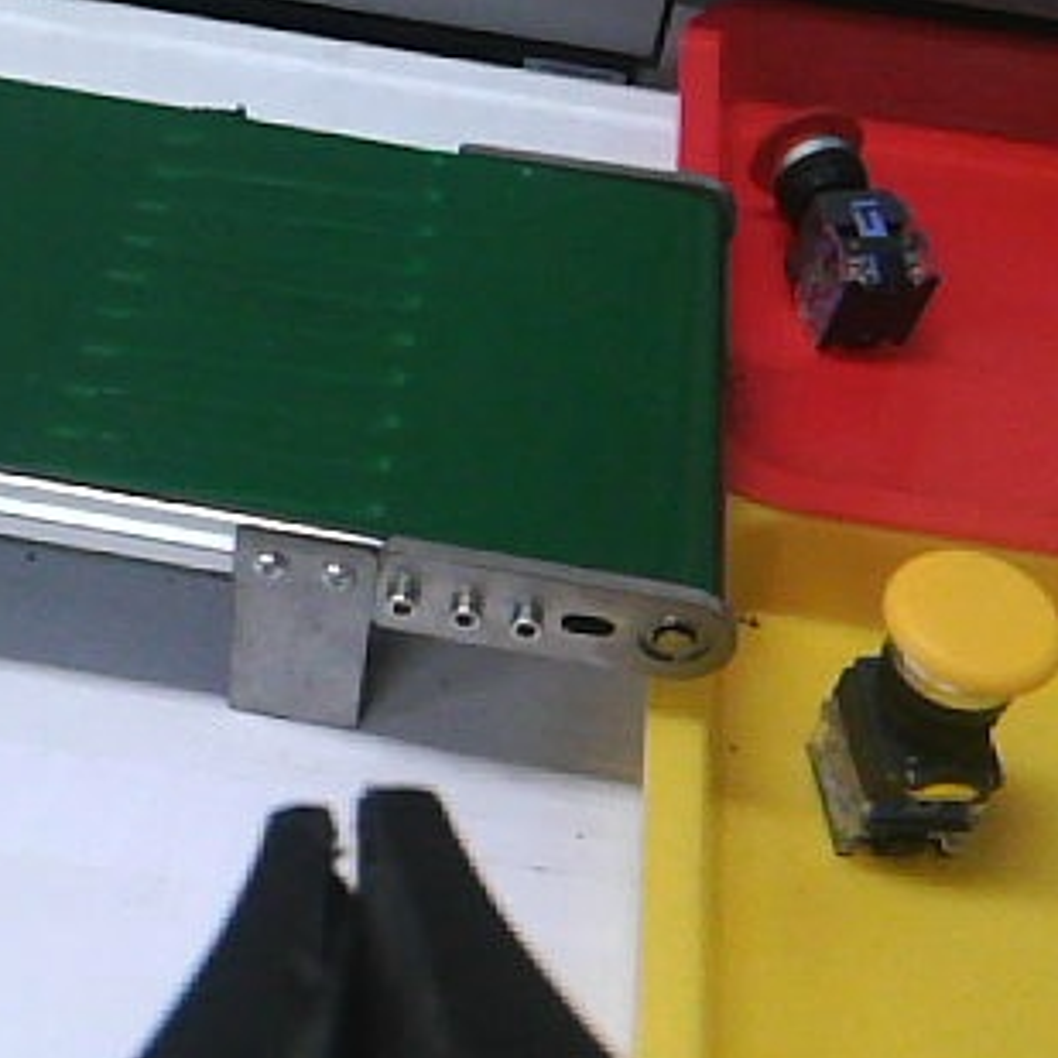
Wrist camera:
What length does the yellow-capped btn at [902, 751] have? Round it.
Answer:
3 inches.
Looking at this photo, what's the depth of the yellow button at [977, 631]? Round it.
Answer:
14 inches, roughly.
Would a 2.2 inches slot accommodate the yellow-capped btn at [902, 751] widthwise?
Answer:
Yes
